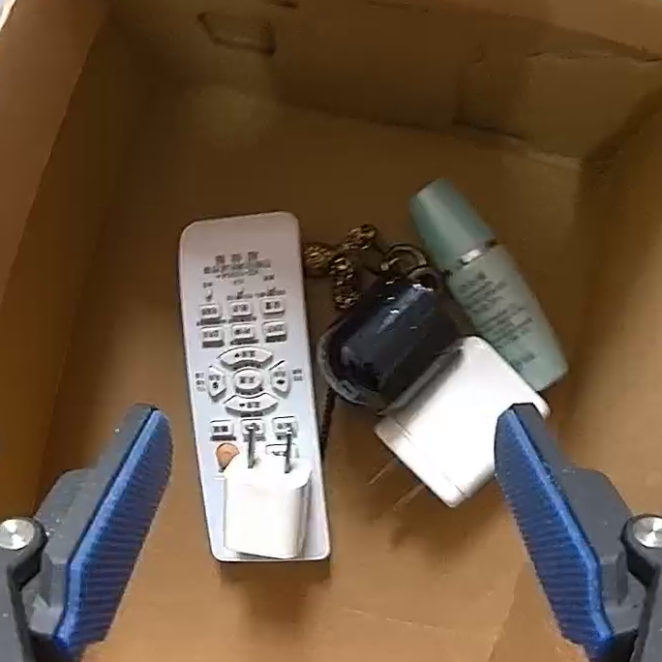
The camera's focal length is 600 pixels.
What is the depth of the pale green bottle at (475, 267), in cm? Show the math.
True span ≈ 8.9 cm
Edge pixels: (425, 186), (549, 385)
Span in the image = √((549 - 425)² + (385 - 186)²) = 234 px
Distance from the camera = focal length × true span / span in the image = 600 × 8.9 / 234 = 22.8 cm
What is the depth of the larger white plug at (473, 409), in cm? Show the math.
True span ≈ 5.1 cm
Edge pixels: (411, 471), (514, 370)
Span in the image = √((514 - 411)² + (471 - 370)²) = 144 px
Distance from the camera = focal length × true span / span in the image = 600 × 5.1 / 144 = 21.2 cm
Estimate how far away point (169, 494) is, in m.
0.231
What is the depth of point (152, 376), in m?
0.241
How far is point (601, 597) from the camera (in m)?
0.066
